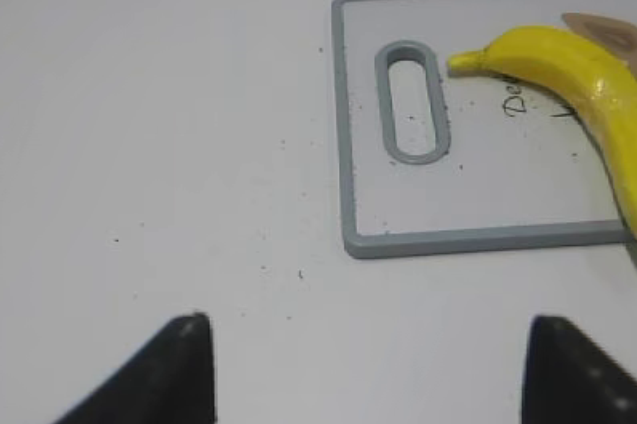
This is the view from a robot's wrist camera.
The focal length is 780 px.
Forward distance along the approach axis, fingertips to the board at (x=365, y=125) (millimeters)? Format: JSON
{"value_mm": 368}
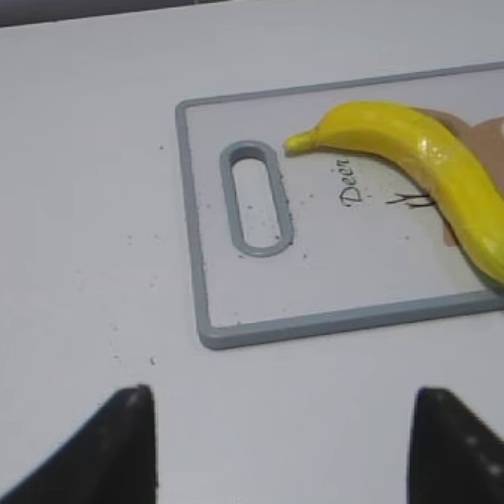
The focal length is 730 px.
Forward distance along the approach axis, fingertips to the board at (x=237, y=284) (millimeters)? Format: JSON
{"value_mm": 311}
